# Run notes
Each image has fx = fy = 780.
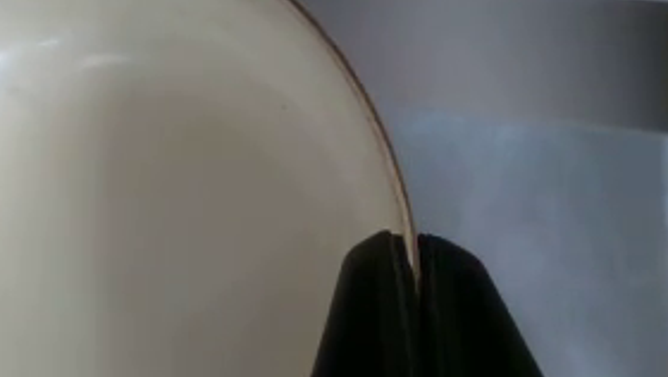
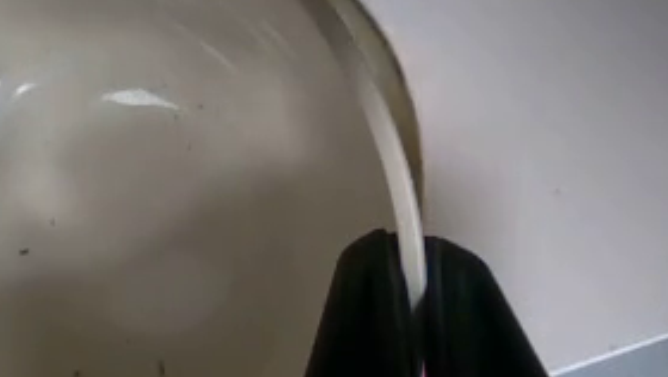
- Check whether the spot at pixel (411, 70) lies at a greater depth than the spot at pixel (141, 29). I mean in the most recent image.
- Yes.
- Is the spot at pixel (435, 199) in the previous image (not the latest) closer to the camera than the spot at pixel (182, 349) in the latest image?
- No.
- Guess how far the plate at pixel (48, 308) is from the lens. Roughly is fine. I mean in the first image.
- 17 centimetres.
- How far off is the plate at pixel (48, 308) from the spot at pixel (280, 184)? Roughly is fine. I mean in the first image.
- 6 centimetres.
